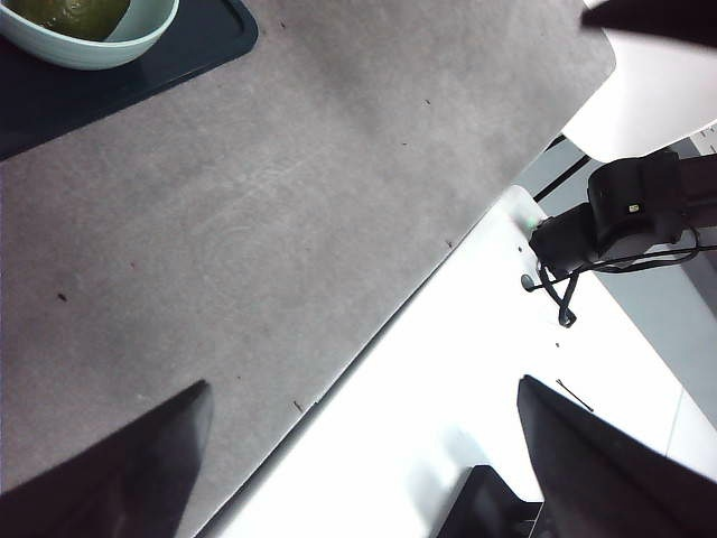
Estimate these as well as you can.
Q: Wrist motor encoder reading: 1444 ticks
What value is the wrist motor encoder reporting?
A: 1444 ticks
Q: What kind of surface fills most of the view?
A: A mottled grey mat or tabletop
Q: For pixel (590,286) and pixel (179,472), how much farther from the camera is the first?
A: 494 millimetres
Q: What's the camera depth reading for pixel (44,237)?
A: 294 millimetres
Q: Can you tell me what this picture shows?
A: A robot's wrist camera looks down at a grey work surface with a pale bowl holding a dark green, rounded object on a dark tray, beside a white surface with part of a black robotic device.
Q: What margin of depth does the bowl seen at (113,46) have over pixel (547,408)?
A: 197 millimetres
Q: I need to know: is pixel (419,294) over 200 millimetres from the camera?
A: Yep
